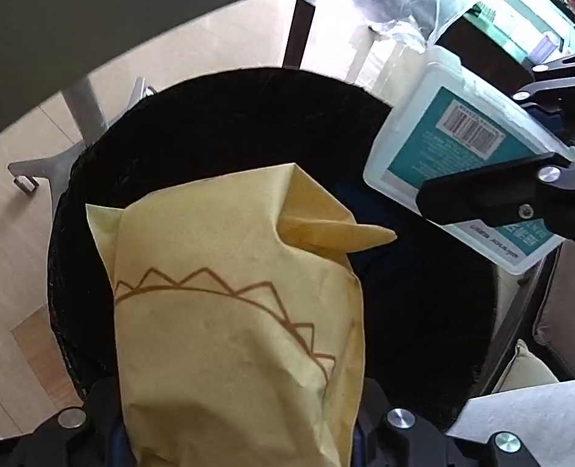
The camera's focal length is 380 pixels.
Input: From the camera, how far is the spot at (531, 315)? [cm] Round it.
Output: 76 centimetres
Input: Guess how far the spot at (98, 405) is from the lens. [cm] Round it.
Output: 7 centimetres
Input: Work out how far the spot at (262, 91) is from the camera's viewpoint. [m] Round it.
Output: 0.20 metres
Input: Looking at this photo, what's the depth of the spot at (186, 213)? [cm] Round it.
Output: 8 centimetres
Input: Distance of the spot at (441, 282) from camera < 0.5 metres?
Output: Yes
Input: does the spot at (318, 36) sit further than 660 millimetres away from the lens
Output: Yes
